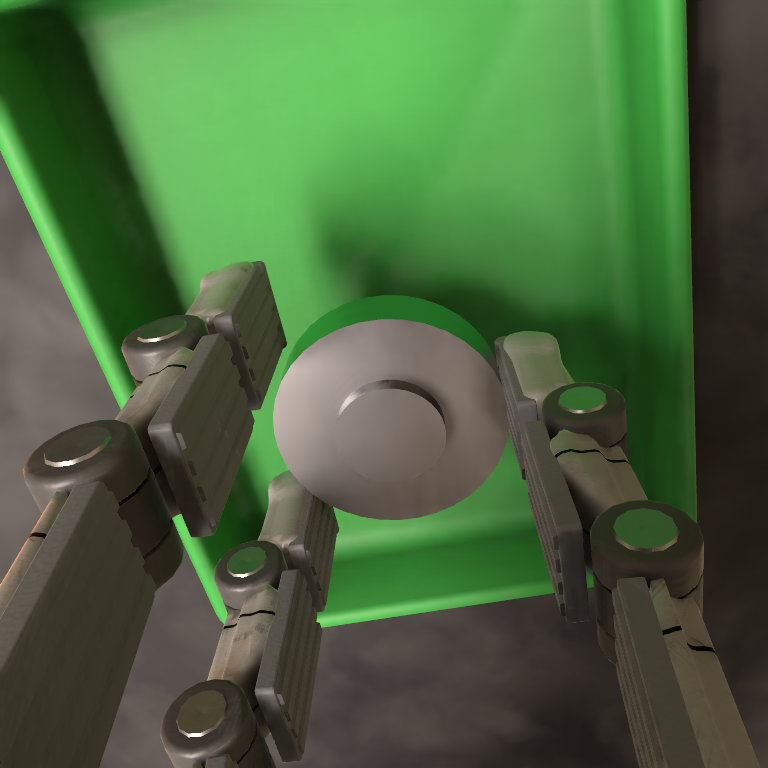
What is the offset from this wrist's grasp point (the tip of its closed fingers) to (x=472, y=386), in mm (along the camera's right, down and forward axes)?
(15, -11, 3)

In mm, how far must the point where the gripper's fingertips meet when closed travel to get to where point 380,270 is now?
57

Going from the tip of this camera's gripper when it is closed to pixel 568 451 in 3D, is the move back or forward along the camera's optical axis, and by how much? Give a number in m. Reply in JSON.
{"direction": "back", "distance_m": 0.032}

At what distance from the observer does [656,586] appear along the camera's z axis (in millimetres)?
94

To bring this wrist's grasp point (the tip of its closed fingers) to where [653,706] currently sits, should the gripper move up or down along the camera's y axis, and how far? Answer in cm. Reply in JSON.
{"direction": "down", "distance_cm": 2.3}

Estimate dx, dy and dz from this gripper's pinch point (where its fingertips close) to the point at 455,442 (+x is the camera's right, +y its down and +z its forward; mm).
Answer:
(12, 1, 10)

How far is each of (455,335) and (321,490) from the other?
0.162 feet

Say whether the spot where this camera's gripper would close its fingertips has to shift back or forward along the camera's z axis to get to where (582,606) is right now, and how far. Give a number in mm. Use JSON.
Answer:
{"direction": "back", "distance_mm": 40}

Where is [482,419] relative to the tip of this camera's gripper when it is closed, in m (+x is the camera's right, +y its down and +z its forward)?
(0.018, -0.004, 0.007)

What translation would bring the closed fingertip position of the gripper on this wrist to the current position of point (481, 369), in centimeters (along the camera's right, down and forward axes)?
(1.7, -1.5, 0.1)

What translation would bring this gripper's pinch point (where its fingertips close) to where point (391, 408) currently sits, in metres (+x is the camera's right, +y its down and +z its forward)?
(-0.002, -0.006, 0.002)

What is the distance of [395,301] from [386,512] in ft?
0.166

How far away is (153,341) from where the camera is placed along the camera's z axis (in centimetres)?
12.4

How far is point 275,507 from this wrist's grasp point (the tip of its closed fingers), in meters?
0.037

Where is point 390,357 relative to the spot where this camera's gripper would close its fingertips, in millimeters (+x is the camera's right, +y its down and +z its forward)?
(-2, -17, 0)

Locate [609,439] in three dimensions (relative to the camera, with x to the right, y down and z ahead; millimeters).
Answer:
(40, 10, 129)

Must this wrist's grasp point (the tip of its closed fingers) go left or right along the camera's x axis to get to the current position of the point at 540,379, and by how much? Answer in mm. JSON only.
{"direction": "right", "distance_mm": 27}

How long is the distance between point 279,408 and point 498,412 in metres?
0.048

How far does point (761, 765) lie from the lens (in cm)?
30.3

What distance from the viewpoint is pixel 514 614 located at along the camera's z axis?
263 millimetres
